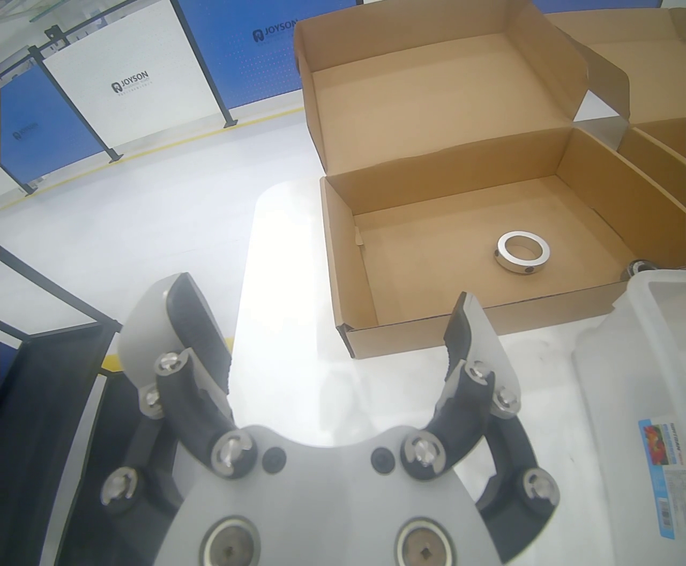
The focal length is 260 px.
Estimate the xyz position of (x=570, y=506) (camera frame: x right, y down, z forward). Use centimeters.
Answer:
(16.5, 15.0, 15.5)

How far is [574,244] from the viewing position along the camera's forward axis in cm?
26.8

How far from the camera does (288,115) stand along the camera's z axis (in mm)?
2545

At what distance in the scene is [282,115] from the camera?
2.578 m

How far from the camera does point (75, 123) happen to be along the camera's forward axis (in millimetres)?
2516

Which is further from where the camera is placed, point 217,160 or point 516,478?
point 217,160

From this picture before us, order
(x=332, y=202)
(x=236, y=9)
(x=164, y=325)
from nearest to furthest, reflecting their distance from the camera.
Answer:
(x=164, y=325)
(x=332, y=202)
(x=236, y=9)

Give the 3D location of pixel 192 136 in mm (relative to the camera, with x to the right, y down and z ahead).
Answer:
(-1527, -1670, 2771)

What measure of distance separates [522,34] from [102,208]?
9.801 feet

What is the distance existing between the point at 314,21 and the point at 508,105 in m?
0.289

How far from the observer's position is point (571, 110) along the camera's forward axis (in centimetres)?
28.0

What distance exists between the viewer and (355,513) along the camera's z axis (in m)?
0.051

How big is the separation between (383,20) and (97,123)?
3.679m

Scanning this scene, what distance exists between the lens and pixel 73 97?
2.301m

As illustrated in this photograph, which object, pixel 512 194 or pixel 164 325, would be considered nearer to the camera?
pixel 164 325

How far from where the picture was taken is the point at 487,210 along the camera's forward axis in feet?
1.050

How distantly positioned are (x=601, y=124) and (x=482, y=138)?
0.826 ft
